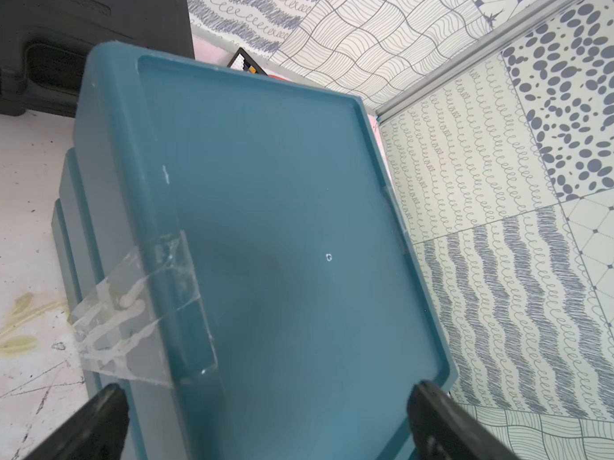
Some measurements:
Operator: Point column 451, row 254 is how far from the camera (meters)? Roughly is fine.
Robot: 0.75 m
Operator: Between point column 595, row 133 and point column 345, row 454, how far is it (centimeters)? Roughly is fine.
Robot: 71 cm
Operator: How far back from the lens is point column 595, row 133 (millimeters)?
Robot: 591 mm
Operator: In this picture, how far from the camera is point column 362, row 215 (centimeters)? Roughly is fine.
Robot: 20 cm
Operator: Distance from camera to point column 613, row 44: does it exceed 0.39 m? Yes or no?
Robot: yes
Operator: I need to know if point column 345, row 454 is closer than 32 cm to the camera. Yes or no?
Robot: yes
